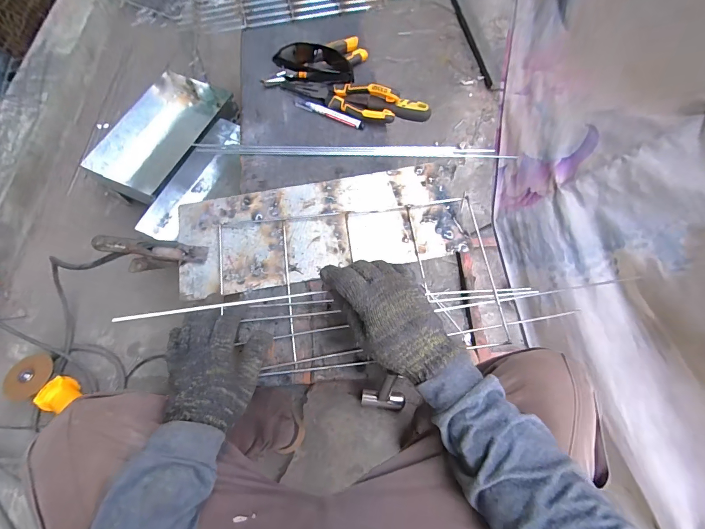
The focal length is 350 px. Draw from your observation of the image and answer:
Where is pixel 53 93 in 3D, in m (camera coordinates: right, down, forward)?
(-0.907, -0.516, 1.060)

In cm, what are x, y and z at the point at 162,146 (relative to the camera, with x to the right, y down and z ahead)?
(-54.9, -34.1, 101.1)

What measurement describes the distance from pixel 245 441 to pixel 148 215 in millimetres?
569

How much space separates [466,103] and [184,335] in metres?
1.129

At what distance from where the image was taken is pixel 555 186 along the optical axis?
737mm

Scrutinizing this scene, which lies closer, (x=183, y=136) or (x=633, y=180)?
(x=633, y=180)

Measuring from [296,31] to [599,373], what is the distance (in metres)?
0.854

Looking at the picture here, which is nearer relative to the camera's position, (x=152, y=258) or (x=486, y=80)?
(x=152, y=258)

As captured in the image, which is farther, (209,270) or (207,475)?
(209,270)

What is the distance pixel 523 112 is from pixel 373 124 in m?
0.579

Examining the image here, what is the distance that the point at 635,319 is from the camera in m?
0.611

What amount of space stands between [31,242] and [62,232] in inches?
3.41

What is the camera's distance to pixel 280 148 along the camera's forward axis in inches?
22.86

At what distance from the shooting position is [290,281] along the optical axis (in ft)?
1.631

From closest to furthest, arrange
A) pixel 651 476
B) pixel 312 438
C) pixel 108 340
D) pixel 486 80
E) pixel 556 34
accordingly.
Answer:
pixel 651 476 < pixel 312 438 < pixel 108 340 < pixel 556 34 < pixel 486 80

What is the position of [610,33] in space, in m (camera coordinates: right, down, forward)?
(0.626, -0.559, 0.867)

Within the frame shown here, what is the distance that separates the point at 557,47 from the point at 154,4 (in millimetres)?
1389

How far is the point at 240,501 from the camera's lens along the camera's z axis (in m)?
0.366

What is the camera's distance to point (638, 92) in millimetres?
713

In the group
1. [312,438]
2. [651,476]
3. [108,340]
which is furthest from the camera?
[108,340]

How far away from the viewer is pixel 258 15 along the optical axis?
0.701m

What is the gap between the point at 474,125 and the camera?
1136 mm

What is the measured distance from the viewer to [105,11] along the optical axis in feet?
4.090
